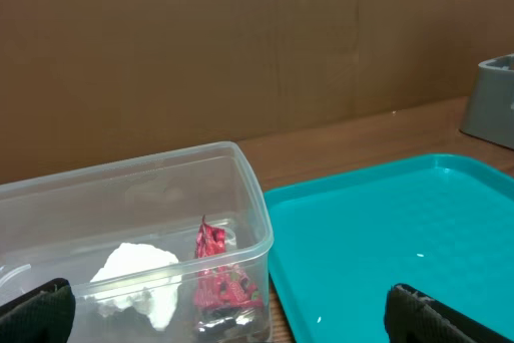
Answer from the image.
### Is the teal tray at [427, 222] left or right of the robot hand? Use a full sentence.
In the photo, the teal tray is found to the right of the gripper.

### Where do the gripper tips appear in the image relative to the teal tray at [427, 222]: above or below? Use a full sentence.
In the image, the gripper tips are below the teal tray at [427, 222].

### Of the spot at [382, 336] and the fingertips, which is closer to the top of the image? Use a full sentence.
The fingertips are nearer the top of the image than the spot at [382, 336].

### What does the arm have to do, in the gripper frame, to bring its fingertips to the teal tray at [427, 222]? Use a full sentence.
The fingertips will meet the teal tray at [427, 222] after a gripper-frame move of 8.3 inches right, 4.7 inches down and 8.8 inches forward.

